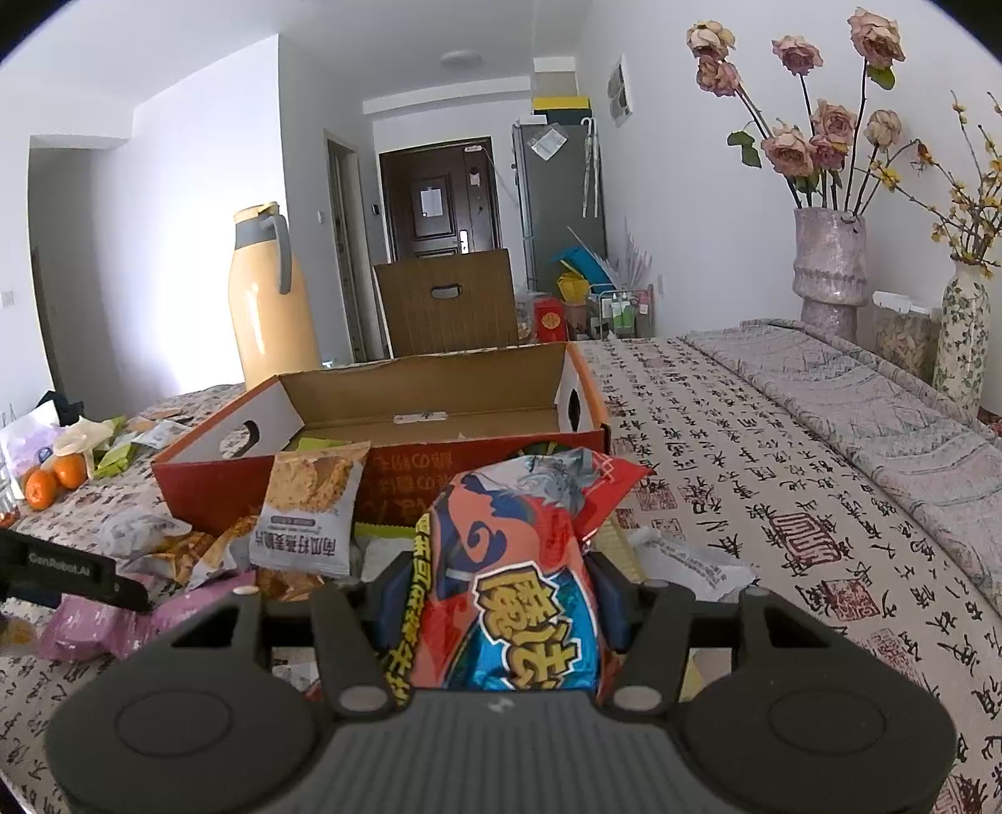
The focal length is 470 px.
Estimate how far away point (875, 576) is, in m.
0.197
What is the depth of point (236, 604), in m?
0.075
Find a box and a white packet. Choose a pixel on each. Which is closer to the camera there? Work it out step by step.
Box: pixel (446, 303), depth ≈ 126.4 cm
White packet: pixel (133, 532), depth ≈ 24.4 cm
Depths: 24.4 < 126.4
Answer: white packet
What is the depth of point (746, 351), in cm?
61.1
